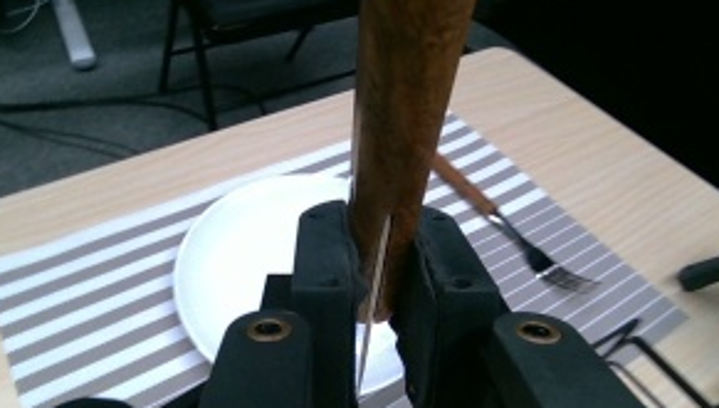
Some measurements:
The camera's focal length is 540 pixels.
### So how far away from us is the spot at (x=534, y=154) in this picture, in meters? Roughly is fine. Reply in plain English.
The z-distance from the camera to the spot at (x=534, y=154) is 0.55 m.

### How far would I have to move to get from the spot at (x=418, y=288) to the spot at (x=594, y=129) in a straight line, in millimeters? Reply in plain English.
Measured point to point, the spot at (x=418, y=288) and the spot at (x=594, y=129) are 565 mm apart.

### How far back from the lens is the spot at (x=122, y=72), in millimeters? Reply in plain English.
The distance from the camera to the spot at (x=122, y=72) is 1585 mm.

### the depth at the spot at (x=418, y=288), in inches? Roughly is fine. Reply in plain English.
The z-distance from the camera to the spot at (x=418, y=288) is 3 in.

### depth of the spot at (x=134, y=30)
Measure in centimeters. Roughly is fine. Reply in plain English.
From where the picture was taken, the spot at (x=134, y=30) is about 176 cm away.

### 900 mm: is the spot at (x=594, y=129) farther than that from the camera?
no

